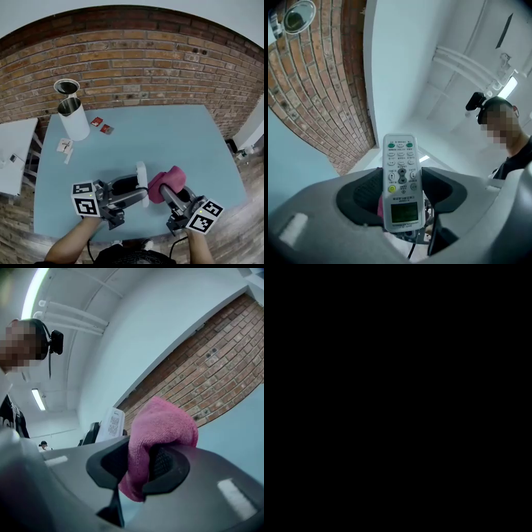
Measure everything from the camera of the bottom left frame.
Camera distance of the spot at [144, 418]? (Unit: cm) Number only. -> 9.9
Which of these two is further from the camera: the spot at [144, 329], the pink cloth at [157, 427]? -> spot at [144, 329]
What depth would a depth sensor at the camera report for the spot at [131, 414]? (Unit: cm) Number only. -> 102.9
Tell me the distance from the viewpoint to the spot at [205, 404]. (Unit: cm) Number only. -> 44.9
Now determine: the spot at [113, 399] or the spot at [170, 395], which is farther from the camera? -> spot at [113, 399]
